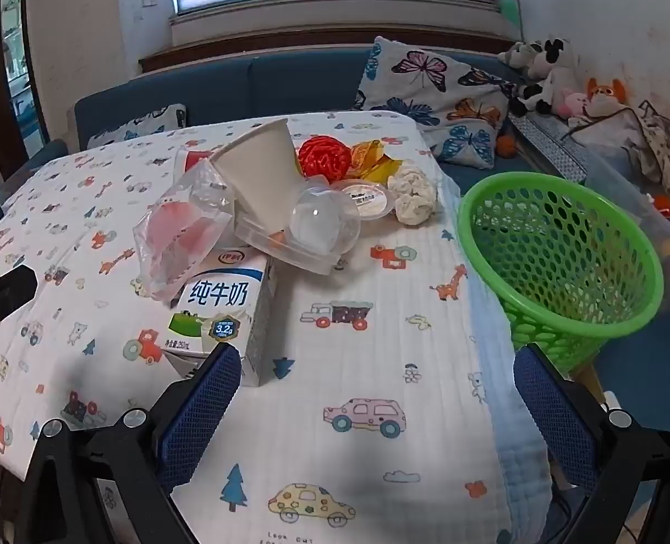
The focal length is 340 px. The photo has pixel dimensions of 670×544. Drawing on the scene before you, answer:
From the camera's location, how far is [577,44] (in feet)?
2.768

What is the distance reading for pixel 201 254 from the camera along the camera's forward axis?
24.0cm

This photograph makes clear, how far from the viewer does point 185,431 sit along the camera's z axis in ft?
0.242

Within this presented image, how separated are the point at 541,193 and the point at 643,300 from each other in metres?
0.213

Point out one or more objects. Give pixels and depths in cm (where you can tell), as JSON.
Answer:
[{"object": "crumpled tissue", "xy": [416, 195], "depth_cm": 32.9}, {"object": "white paper cup", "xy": [264, 176], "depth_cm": 25.5}, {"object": "green basket", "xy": [561, 254], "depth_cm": 43.9}, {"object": "white cartoon-print cloth", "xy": [374, 363], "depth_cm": 23.8}, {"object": "red net ball", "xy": [324, 157]}, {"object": "milk carton", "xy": [226, 314], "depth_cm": 22.5}]

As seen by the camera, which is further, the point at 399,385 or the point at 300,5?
the point at 300,5

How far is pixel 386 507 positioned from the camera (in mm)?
164

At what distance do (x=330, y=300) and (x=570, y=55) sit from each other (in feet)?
4.375

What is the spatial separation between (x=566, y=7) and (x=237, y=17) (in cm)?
177.7

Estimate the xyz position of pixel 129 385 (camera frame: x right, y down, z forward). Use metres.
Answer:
(-0.170, 0.094, 0.229)

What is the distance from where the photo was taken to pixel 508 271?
0.501m

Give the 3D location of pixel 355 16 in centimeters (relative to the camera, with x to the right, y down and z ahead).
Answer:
(7.2, -146.8, 155.2)

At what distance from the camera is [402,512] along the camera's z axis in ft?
0.526

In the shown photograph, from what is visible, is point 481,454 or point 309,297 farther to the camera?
point 309,297

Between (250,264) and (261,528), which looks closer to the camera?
(261,528)

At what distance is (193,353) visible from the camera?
0.203 m

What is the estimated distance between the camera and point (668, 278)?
0.448 metres

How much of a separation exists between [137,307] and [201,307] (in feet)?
0.367
